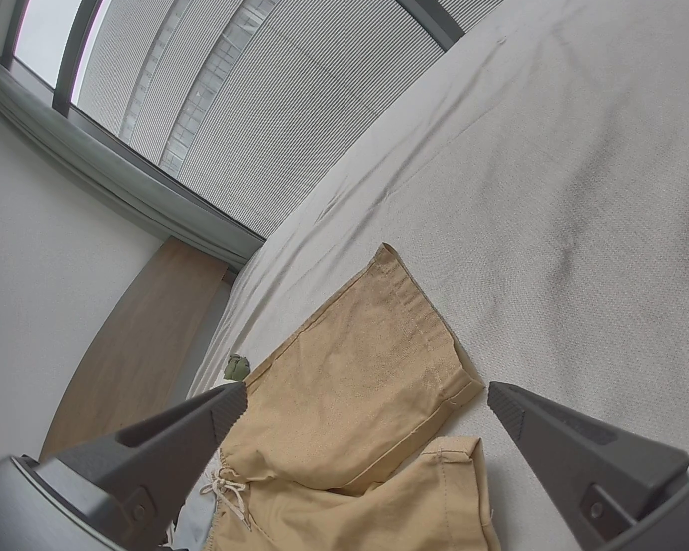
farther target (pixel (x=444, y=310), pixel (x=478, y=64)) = pixel (x=478, y=64)
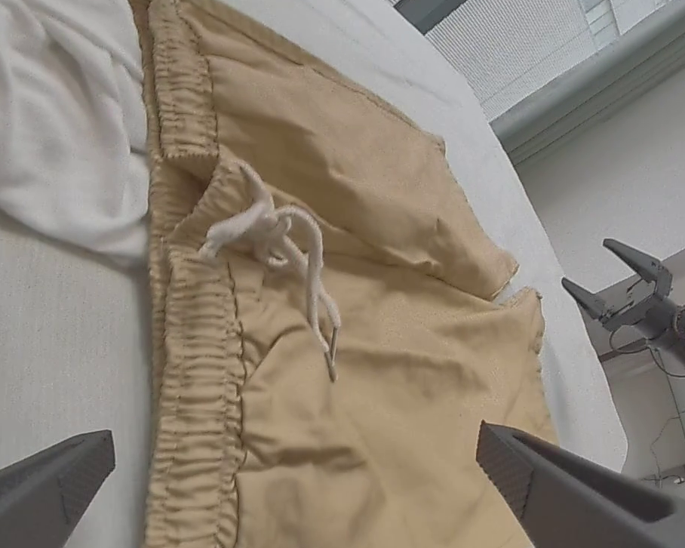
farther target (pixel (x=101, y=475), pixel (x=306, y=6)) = pixel (x=306, y=6)
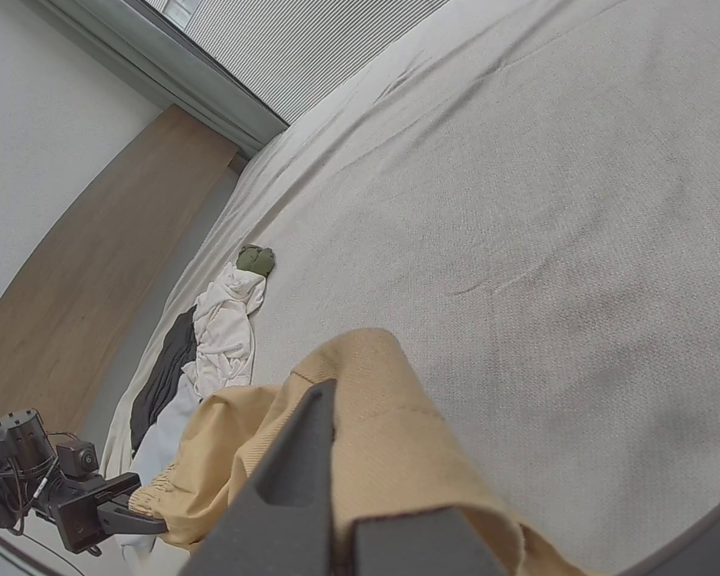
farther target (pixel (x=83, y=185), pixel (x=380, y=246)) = pixel (x=83, y=185)
